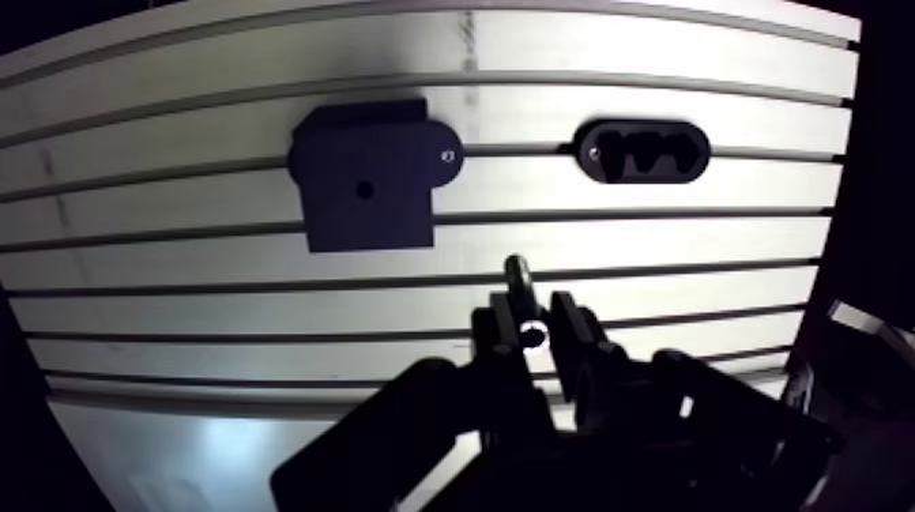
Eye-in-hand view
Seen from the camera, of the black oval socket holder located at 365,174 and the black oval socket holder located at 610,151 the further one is the black oval socket holder located at 610,151.
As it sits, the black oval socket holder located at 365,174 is 71 mm tall.
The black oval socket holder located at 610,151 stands 39 mm high.
